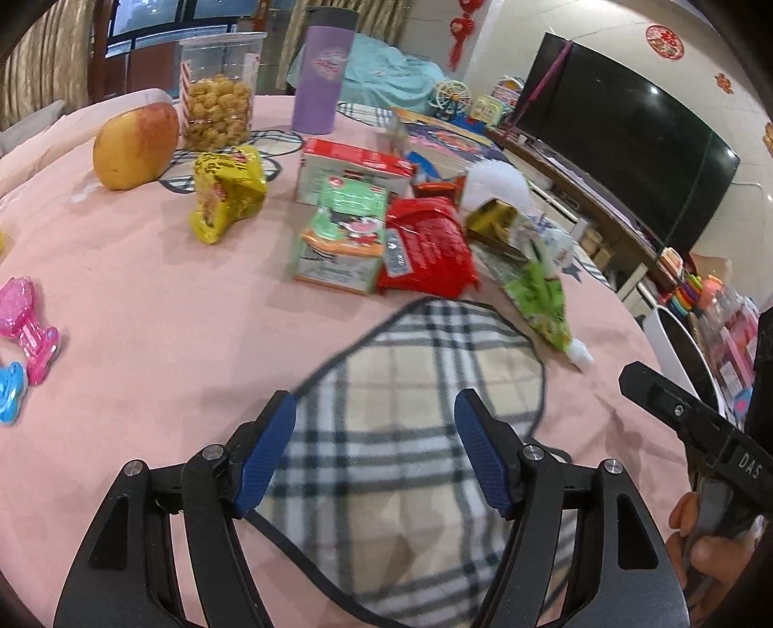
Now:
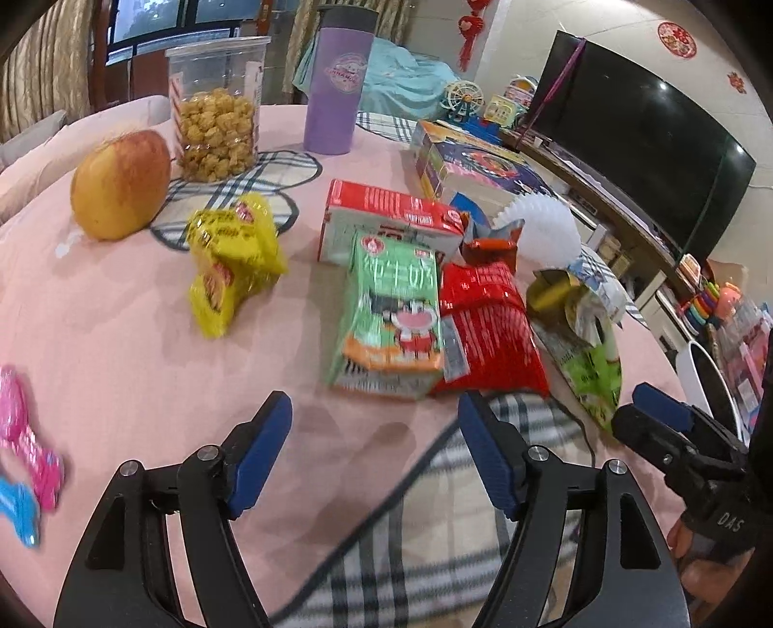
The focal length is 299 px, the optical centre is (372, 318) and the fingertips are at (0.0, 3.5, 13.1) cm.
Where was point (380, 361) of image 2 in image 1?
[330, 246]
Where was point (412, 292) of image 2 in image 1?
[364, 211]
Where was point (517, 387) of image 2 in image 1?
[457, 294]
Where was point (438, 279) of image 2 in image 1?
[387, 205]
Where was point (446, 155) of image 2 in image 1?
[412, 131]
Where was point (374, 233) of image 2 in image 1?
[338, 174]
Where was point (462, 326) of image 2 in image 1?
[404, 236]
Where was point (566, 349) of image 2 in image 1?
[508, 271]
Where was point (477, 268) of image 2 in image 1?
[420, 198]
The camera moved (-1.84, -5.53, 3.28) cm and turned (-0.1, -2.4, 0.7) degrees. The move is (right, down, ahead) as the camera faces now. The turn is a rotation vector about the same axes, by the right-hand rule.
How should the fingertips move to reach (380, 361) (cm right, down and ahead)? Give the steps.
Same point in image 1: (330, 246)
Lens distortion: small
With the camera's turn undone = (330, 246) rotated by (0.1, 2.4, -0.7) degrees = (342, 246)
Parallax in y = 246 − 361 = -115 px
Pixels from centre = 246 − 318 = -72 px
Depth = (focal length × move down − pixels from centre × move ahead) / parallax = (299 × (-5.53) − (-72) × 3.28) / (-115) = (-1653.47 − (-236.16)) / (-115) = -1417.31 / (-115) = 12.3 cm
Right of the camera = (x − centre x) × depth / focal length = (380 − 372) × 12.3 / 299 = 0.3 cm
Down from the camera = (y − centre y) × depth / focal length = (361 − 318) × 12.3 / 299 = 1.8 cm
Offset = (right, down, depth) − fingertips = (0.3, 1.8, 12.3) − (0.0, 3.5, 13.1) = (0.3, -1.7, -0.8) cm
Is that point where the fingertips would close? no
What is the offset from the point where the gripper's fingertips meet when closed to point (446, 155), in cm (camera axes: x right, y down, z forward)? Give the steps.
Same point in image 1: (412, 131)
Lens distortion: too large to triangulate
Depth by eye ≈ 27.3 cm
Right of the camera ≈ 7.8 cm
Down from the camera ≈ -17.1 cm
Offset = (right, down, depth) − fingertips = (7.8, -17.1, 27.3) − (0.0, 3.5, 13.1) = (7.8, -20.6, 14.2) cm
Is that point where the fingertips would close? no
